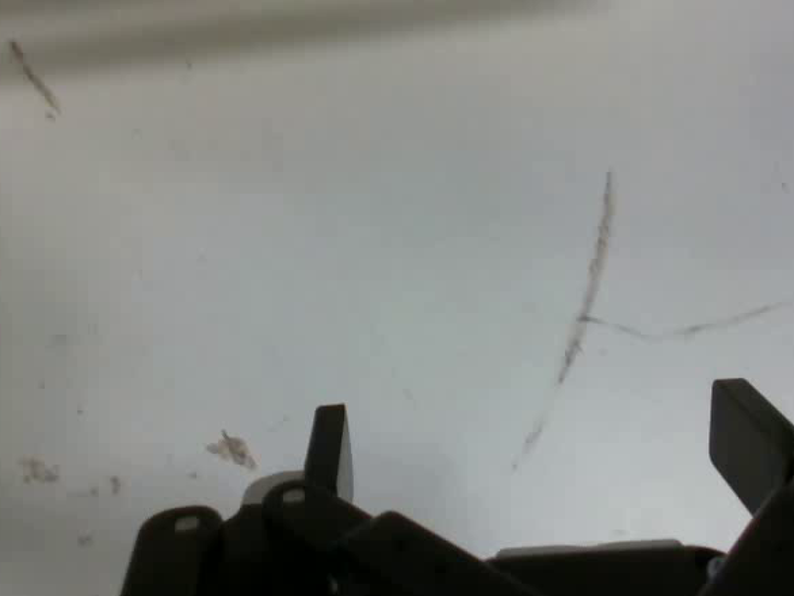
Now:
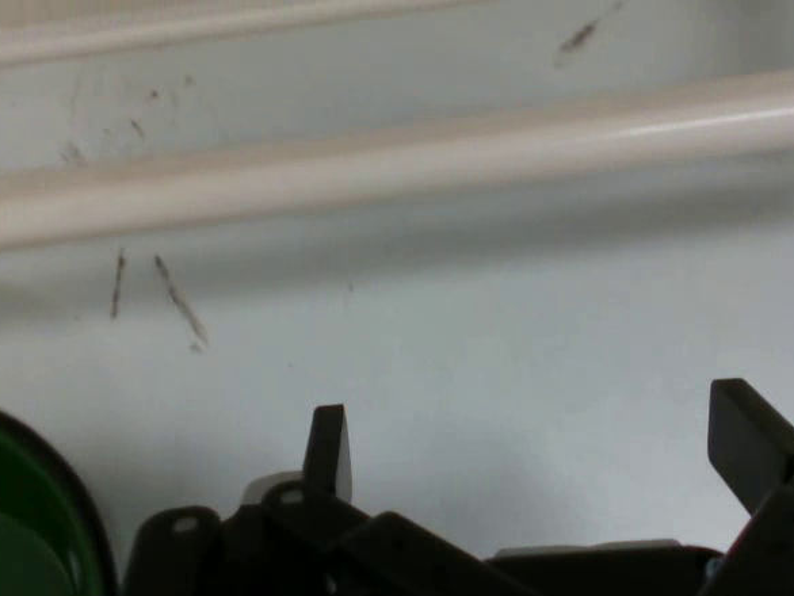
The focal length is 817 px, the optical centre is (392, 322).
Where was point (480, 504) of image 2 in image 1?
[300, 231]
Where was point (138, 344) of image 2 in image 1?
[1, 112]
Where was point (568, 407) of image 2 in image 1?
[371, 157]
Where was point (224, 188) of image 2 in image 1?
out of view
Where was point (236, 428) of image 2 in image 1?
[91, 177]
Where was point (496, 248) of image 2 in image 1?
[312, 35]
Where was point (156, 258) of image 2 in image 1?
[12, 43]
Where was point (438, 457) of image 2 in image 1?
[265, 197]
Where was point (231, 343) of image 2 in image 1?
[84, 110]
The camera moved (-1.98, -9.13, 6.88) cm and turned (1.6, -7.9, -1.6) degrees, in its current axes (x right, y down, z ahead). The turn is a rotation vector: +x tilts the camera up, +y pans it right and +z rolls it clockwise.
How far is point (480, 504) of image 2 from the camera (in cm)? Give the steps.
In image 1: (300, 231)
Lens distortion: small
Without the rotation = (300, 231) rotated by (-1.6, 7.9, 1.6) degrees = (415, 254)
Shift in y = 254 - 504 = -250 px
Pixels from centre = 254 - 322 = -68 px
Depth = (focal length * move down - pixels from centre * move ahead) / shift = (817 * (-9.13) - (-68) * 6.88) / (-250) = (-7459.21 - (-467.84)) / (-250) = -6991.37 / (-250) = 28.0 cm
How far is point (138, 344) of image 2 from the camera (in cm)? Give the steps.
In image 1: (1, 112)
Lens distortion: small
Without the rotation = (1, 112) rotated by (-1.6, 7.9, 1.6) degrees = (139, 138)
Shift in y = 138 - 344 = -206 px
Pixels from centre = 138 - 322 = -184 px
Depth = (focal length * move down - pixels from centre * move ahead) / shift = (817 * (-9.13) - (-184) * 6.88) / (-206) = (-7459.21 - (-1265.92)) / (-206) = -6193.29 / (-206) = 30.1 cm
